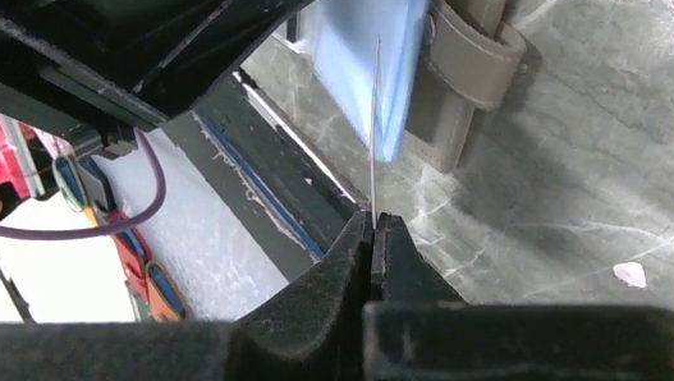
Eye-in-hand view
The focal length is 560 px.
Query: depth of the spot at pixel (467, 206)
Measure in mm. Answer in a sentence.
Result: Along the camera's viewing axis, the spot at pixel (467, 206) is 205 millimeters out.
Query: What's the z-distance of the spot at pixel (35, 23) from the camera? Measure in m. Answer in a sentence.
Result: Measured from the camera, the spot at pixel (35, 23) is 0.140 meters away.
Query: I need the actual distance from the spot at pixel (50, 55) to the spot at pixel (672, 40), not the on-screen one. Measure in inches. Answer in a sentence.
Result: The vector from the spot at pixel (50, 55) to the spot at pixel (672, 40) has a length of 6.0 inches.
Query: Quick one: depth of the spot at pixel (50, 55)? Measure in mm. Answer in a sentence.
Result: The spot at pixel (50, 55) has a depth from the camera of 147 millimeters.
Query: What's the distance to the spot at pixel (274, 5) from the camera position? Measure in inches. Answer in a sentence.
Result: The spot at pixel (274, 5) lies at roughly 7.1 inches from the camera.
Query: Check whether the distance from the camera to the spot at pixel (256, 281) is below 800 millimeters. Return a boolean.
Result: True
